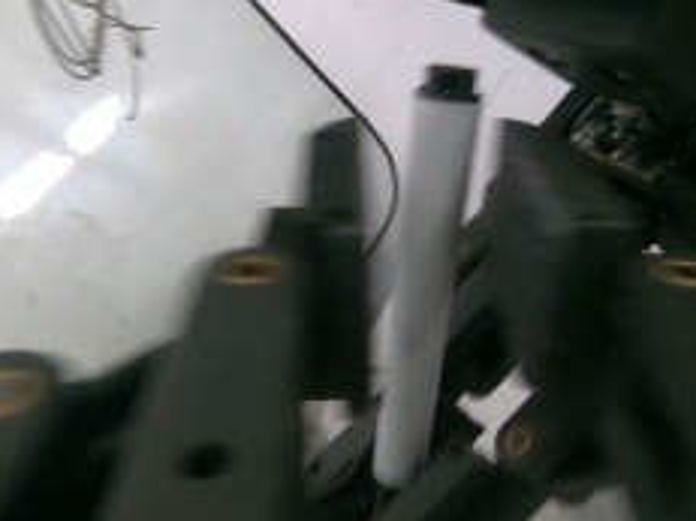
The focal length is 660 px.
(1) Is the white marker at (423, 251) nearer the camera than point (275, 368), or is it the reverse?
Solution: point (275, 368)
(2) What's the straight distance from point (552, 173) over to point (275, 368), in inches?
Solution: approx. 2.1 inches
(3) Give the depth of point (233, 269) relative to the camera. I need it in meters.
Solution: approx. 0.087 meters
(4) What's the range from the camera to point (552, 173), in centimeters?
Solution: approx. 9.6 centimeters
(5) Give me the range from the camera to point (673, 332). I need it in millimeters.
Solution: approx. 68 millimeters
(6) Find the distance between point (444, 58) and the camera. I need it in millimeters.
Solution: approx. 392 millimeters
